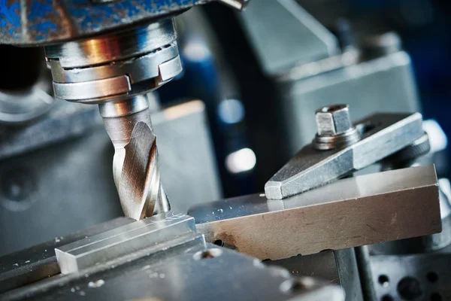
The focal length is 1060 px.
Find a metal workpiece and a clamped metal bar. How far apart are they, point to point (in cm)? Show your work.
Metal workpiece: at (328, 215), depth ≈ 54.6 cm
Clamped metal bar: at (343, 150), depth ≈ 58.6 cm
Difference across the image ≈ 3.6 cm
Depth difference = 58.6 − 54.6 = 4.0 cm
Total distance = √(difference across the image² + depth difference²) = √(3.6² + 4.0²) = 5.4 cm
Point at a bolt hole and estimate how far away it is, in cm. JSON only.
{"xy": [297, 285], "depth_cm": 45.9}
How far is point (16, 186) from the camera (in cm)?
79.2
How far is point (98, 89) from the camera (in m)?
0.516
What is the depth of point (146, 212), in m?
0.564
